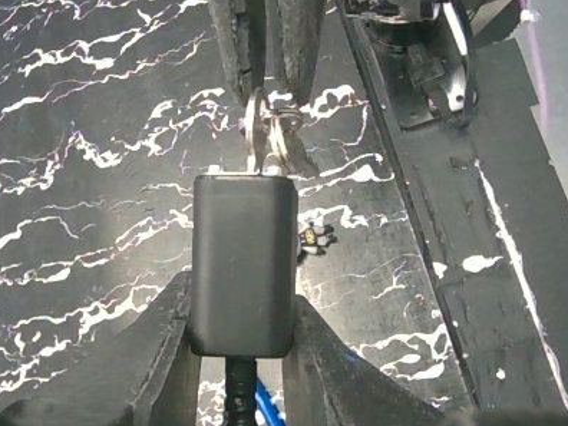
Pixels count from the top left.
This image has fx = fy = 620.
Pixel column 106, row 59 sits 64.8 centimetres from the camera.
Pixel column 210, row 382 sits 55.2 centimetres from the camera.
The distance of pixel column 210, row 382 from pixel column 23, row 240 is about 24.9 centimetres.
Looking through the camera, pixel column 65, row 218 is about 62.0 centimetres away.
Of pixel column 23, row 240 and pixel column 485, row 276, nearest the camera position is pixel column 485, row 276.
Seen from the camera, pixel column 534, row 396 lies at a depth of 49.2 centimetres.
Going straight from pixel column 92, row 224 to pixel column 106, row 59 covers 17.7 centimetres.
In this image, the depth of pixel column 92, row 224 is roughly 61.1 centimetres.
